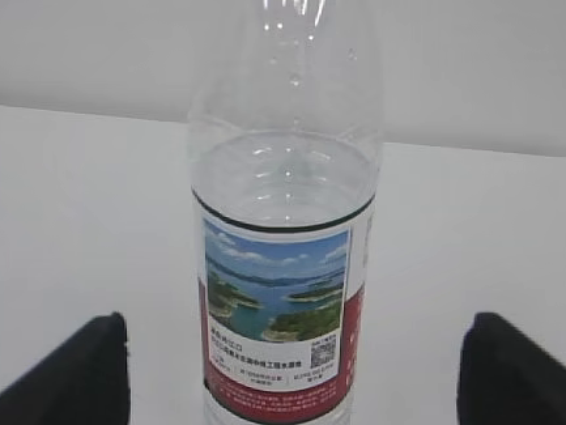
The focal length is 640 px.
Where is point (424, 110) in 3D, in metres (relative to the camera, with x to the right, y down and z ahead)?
(0.113, -0.082, 0.511)

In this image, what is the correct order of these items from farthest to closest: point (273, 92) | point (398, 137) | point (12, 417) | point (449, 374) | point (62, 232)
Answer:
point (398, 137) > point (62, 232) > point (449, 374) > point (273, 92) > point (12, 417)

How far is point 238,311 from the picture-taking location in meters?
0.217

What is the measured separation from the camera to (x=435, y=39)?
1.563 ft

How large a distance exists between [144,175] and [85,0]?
153mm

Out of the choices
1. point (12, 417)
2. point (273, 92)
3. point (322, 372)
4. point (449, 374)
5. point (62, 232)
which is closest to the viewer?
point (12, 417)

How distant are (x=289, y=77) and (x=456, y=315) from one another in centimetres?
21.6

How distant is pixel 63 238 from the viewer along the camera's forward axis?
1.299 feet

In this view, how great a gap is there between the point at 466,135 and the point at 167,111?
249mm

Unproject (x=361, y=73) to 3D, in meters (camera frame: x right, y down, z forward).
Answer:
(0.061, -0.108, 0.496)

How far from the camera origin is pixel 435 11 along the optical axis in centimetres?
46.4

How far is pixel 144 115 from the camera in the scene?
55.1 cm

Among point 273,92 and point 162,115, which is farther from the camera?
point 162,115

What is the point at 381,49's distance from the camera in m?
0.484

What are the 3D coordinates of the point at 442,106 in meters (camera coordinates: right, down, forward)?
(0.127, -0.084, 0.507)

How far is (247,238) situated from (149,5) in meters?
0.351

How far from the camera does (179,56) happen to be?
20.26 inches

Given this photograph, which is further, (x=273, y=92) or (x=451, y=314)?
(x=451, y=314)

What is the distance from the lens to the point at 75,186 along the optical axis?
0.445 m

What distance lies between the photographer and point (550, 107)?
49.7 centimetres

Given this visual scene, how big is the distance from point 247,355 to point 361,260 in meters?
0.052

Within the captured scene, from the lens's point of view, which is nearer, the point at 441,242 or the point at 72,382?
the point at 72,382

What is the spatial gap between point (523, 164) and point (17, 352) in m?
0.373
